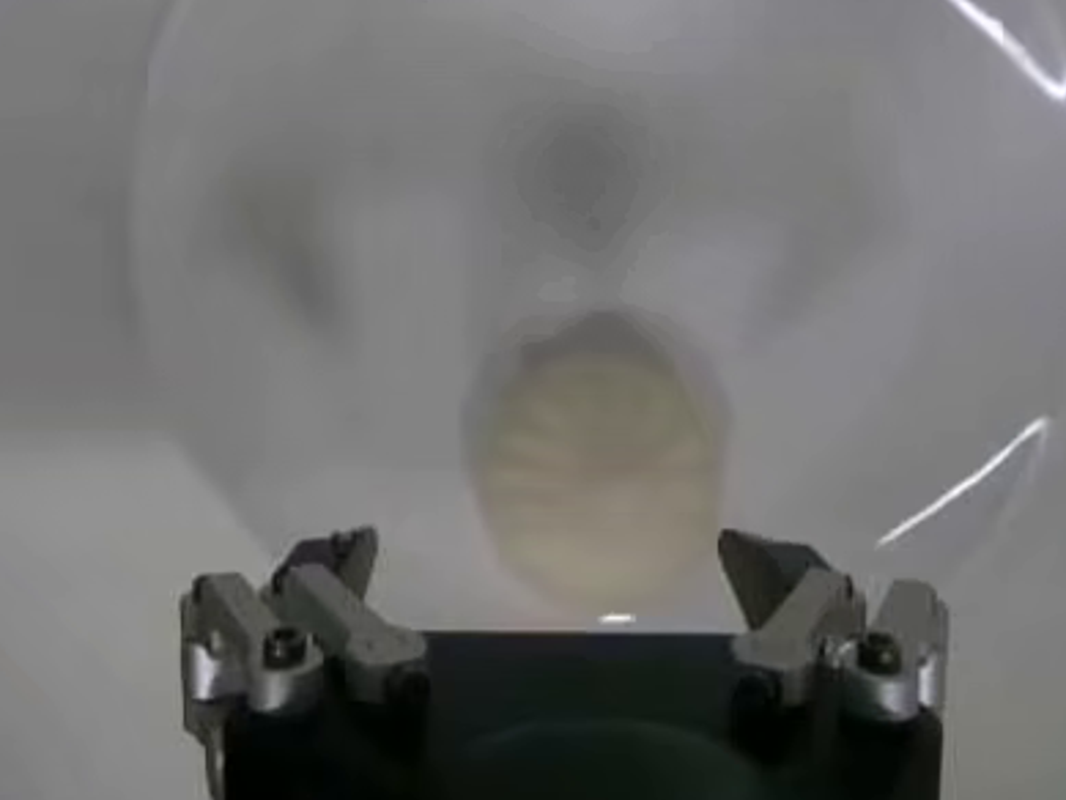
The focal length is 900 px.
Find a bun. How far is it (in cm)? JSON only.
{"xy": [590, 458], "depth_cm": 31.1}
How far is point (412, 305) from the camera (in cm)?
30.4
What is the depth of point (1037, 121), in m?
0.315
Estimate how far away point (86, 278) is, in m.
0.297
